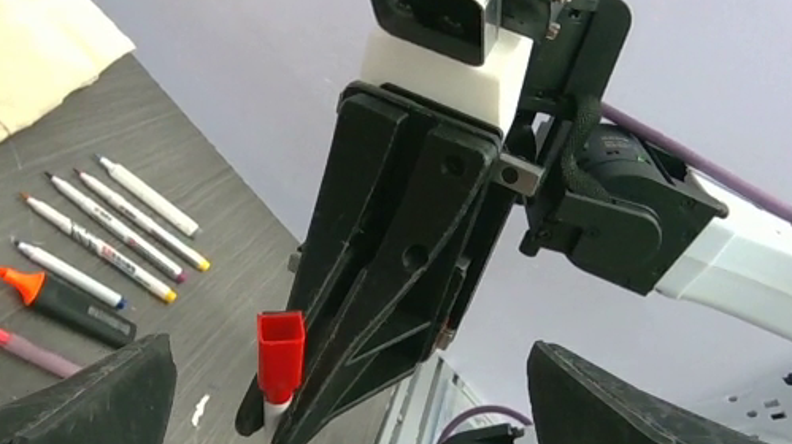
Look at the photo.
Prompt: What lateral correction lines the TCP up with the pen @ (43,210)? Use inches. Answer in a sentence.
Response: To line the gripper up with the pen @ (43,210), it needs to move 9 inches to the left.

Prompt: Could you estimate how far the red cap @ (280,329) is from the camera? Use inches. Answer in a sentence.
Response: Looking through the camera, the red cap @ (280,329) is about 7 inches away.

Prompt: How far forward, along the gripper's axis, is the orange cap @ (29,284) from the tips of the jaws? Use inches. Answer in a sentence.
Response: The along-axis distance from the fingertips to the orange cap @ (29,284) works out to 7 inches.

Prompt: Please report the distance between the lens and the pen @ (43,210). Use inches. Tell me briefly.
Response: The pen @ (43,210) appears at a camera distance of 18 inches.

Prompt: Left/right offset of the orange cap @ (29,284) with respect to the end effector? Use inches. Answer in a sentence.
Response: The TCP must translate sideways to align with the orange cap @ (29,284), by 8 inches to the left.

